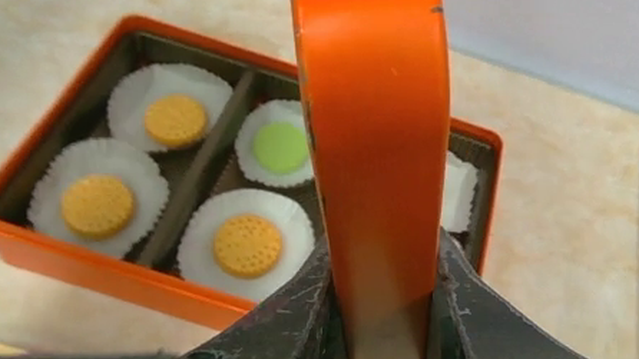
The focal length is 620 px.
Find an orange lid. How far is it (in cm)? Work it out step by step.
Location: (367, 79)
Edge pixels: (312, 141), (448, 128)
Size in the image = sqrt((448 - 312)^2 + (141 - 128)^2) = 137 px
True size: about 1.6 cm
Distance = focal length * true size / size in the image = 620 * 1.6 / 137 = 7.2 cm
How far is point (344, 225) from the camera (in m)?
0.084
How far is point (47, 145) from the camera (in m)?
0.423
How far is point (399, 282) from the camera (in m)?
0.097
